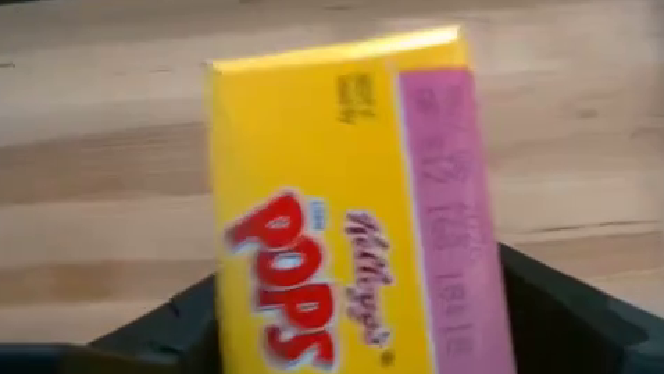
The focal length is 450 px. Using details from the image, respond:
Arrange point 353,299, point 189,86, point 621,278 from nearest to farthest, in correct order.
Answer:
point 353,299 < point 621,278 < point 189,86

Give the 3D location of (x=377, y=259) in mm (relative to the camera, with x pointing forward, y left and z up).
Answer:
(66, -7, -10)

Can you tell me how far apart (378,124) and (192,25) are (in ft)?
0.554

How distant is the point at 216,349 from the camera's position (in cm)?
6.8

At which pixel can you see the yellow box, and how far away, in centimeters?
[234, 320], 6.6 centimeters

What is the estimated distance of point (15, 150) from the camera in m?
0.205

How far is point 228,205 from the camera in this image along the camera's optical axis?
0.223 ft

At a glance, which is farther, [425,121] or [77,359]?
[425,121]

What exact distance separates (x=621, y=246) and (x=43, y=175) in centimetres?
25.0

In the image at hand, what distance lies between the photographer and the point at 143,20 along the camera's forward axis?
0.208 metres

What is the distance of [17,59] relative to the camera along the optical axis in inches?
8.28

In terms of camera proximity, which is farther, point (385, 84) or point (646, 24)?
point (646, 24)

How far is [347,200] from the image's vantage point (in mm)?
67

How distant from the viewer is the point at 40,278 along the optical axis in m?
0.197

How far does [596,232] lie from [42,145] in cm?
24.3

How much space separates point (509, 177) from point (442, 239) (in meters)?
0.134

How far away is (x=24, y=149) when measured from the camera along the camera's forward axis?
20.5cm

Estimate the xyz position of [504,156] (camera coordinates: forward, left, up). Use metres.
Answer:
(0.188, -0.072, 0.013)
